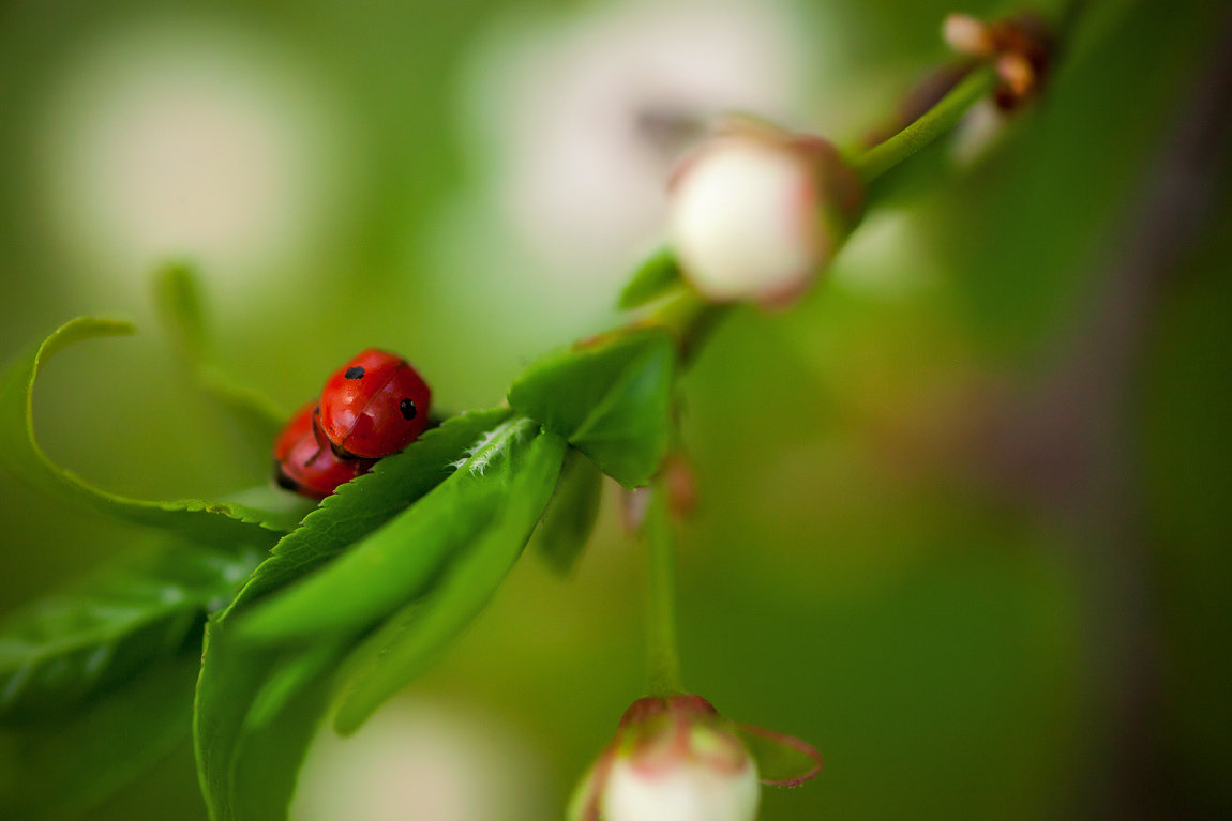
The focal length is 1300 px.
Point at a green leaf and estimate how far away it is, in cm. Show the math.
Location: (410, 543)
Opposite edges: (255, 641), (556, 440)
Size in pixels = √((556 − 255)² + (641 − 440)²) = 362 px
True size ≈ 1.2 cm
Depth = focal length × true size / size in pixels = 1300 × 1.2 / 362 = 4.3 cm
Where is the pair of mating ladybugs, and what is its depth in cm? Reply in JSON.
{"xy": [352, 424], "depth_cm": 5.1}
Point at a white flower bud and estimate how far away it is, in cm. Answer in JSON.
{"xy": [759, 212], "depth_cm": 4.8}
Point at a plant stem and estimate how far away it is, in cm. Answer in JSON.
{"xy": [659, 597], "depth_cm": 5.4}
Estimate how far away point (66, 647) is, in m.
0.055
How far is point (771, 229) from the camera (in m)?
0.048
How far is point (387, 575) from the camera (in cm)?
4.2
